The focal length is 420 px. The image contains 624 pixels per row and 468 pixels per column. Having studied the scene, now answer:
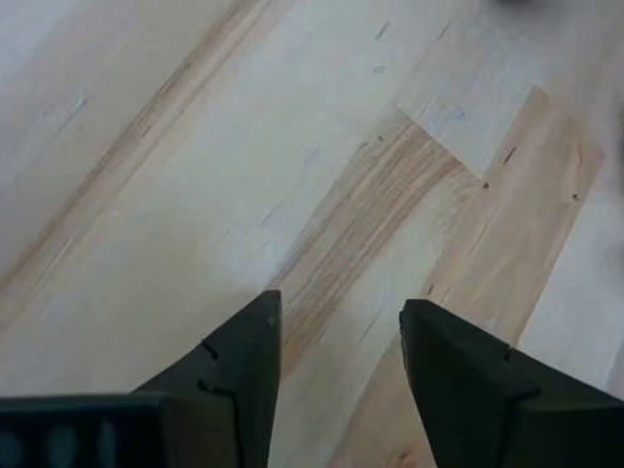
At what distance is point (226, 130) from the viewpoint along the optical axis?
12.3 centimetres

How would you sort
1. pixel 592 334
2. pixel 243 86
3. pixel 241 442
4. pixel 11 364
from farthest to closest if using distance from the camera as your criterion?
pixel 592 334 > pixel 243 86 > pixel 11 364 > pixel 241 442

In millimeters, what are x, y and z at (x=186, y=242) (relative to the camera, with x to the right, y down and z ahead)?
(-35, 2, 116)

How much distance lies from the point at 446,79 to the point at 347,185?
0.056 metres

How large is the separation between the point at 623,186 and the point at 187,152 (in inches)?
6.72

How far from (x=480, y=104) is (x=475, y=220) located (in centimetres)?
4.3

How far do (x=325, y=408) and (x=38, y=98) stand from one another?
116 mm

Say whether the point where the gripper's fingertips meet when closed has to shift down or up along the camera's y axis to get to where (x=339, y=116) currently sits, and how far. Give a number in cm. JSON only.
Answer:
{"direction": "up", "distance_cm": 5.8}

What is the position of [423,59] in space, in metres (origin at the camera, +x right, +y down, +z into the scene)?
(0.039, -0.061, 0.147)

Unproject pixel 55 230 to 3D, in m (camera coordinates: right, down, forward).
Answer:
(-0.066, -0.001, 0.106)

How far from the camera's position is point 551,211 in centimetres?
15.8

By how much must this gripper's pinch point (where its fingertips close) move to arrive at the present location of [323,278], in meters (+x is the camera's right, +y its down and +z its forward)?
(-0.006, -0.007, 0.018)

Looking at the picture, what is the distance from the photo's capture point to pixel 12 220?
103 millimetres

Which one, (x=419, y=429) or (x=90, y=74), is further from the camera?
(x=419, y=429)

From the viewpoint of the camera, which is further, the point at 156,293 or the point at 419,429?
the point at 419,429

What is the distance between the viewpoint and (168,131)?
0.117 meters

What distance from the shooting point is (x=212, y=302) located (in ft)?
0.383

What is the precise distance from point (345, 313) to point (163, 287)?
5.4 centimetres

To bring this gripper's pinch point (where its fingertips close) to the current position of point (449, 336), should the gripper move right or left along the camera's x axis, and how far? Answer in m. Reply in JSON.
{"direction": "right", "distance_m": 0.017}

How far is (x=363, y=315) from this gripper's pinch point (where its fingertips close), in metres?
0.023

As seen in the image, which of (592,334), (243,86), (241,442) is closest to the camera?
(241,442)

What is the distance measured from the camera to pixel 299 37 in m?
0.133

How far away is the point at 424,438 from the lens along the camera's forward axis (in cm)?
13.3

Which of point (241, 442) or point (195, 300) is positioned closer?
point (241, 442)

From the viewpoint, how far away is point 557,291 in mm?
156

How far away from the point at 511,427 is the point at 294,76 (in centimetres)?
11.0

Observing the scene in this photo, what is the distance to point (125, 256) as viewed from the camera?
111 mm
